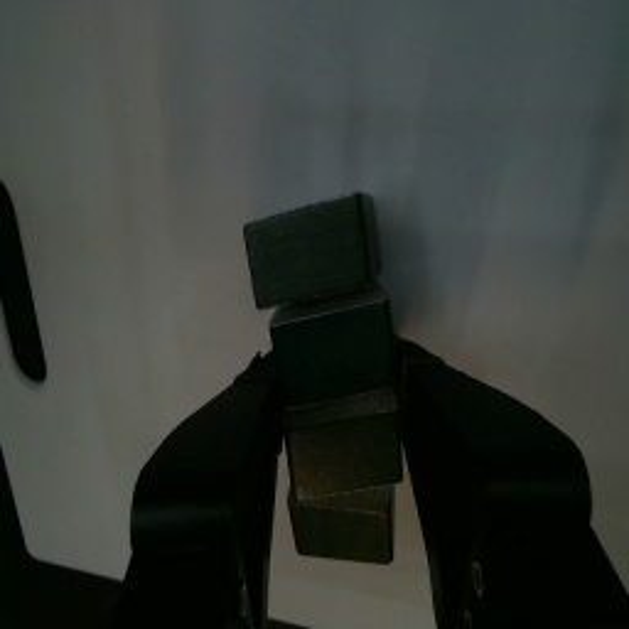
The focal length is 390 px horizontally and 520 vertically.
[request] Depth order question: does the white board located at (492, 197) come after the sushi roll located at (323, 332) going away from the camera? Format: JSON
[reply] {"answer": true}
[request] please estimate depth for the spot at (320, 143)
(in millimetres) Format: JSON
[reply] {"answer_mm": 142}
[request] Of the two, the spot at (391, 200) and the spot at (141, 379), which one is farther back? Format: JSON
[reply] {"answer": "spot at (141, 379)"}
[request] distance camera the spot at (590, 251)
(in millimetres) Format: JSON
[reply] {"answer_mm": 130}
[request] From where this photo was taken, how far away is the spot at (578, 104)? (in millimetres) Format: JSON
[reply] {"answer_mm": 121}
